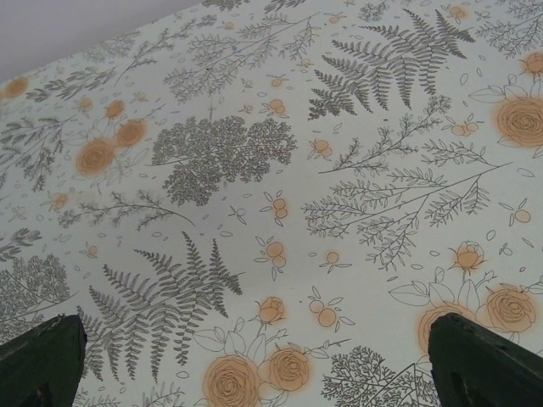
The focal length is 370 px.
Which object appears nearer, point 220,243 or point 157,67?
point 220,243

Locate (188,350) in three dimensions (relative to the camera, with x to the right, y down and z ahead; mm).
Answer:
(-59, 105, 259)

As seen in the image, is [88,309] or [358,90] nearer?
[88,309]

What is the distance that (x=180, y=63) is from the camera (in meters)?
0.368

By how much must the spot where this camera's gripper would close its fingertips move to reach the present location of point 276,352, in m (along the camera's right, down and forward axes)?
(0.007, 0.067, 0.155)

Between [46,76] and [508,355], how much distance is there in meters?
0.472

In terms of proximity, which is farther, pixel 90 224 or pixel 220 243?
pixel 90 224

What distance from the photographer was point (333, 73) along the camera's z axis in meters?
0.332

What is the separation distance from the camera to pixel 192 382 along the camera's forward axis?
9.87 inches

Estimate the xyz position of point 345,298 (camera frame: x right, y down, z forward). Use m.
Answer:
(0.051, 0.065, 0.258)

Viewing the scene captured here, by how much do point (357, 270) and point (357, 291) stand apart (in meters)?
0.015

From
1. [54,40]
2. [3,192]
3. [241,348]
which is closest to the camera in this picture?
[241,348]

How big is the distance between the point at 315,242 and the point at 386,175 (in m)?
0.077

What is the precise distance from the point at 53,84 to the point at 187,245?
258mm

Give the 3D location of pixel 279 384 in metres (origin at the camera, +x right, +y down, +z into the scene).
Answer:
(0.005, 0.120, 0.243)

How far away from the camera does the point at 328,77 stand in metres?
0.331

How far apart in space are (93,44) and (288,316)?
374 millimetres

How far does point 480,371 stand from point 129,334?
0.253 m

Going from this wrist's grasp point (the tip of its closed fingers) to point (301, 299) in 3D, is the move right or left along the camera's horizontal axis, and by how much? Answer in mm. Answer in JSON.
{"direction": "right", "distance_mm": 25}

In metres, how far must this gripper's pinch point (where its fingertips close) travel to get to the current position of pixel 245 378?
0.174

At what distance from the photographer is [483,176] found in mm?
275

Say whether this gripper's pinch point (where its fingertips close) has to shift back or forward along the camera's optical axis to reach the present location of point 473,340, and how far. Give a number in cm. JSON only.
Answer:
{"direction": "back", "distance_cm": 1.7}

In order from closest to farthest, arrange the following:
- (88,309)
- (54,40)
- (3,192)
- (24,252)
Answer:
(88,309) → (24,252) → (3,192) → (54,40)

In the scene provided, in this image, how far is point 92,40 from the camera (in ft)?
1.333

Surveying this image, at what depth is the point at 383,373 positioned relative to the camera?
0.237 metres

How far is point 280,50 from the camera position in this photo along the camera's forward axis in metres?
0.353

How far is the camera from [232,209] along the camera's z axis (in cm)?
29.7
